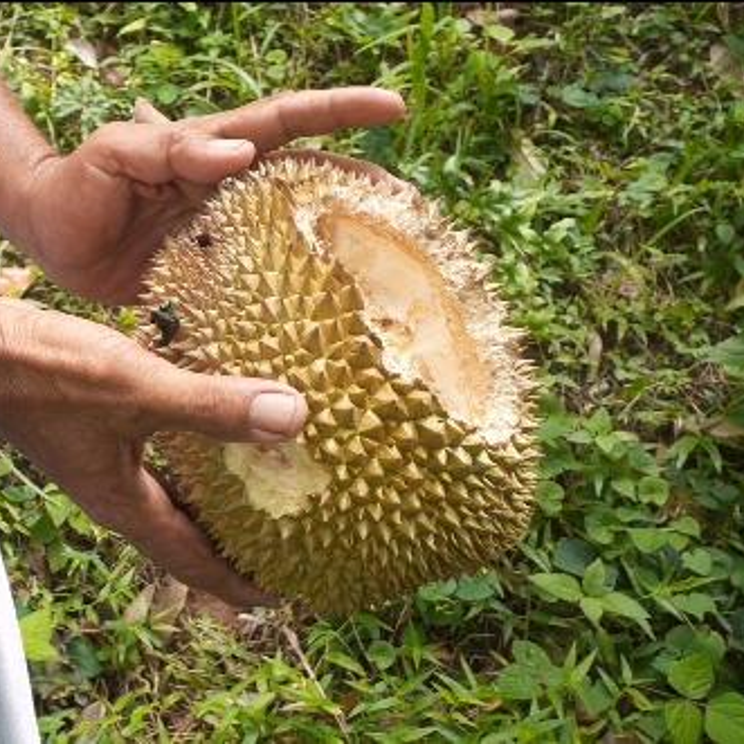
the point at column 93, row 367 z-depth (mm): 953
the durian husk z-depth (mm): 1029
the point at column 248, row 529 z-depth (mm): 1064
